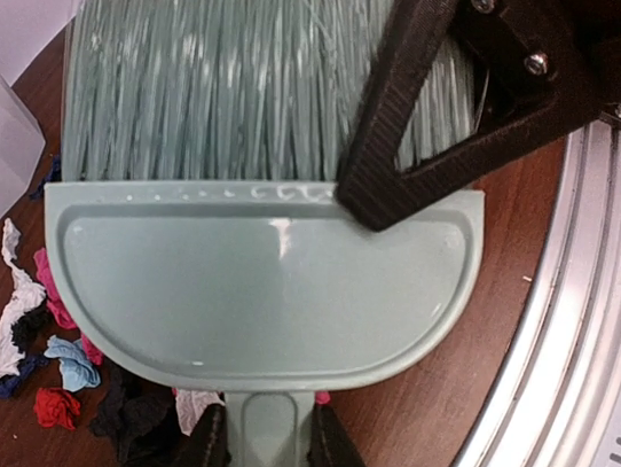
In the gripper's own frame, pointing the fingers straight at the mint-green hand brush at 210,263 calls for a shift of 1.4 cm to the left and 4.0 cm up.
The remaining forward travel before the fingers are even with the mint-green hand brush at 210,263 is 1.7 cm.
